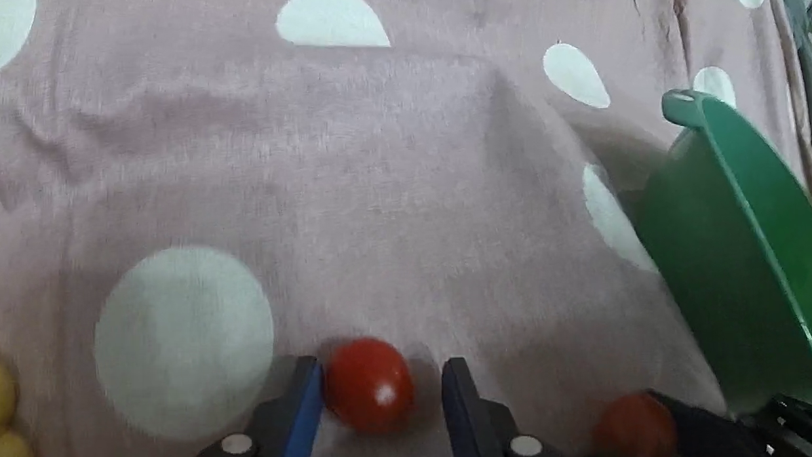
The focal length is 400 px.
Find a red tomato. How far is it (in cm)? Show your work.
Pixel: (367, 376)
Edges: (367, 338), (371, 433)
Apparent span = √((371 - 367)² + (433 - 338)²) = 95 px
Actual span ≈ 2.9 cm
Depth = focal length · actual span / apparent span = 400 · 2.9 / 95 = 12.2 cm
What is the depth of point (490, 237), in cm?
16.4
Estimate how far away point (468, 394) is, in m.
0.102
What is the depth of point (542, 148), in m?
0.169
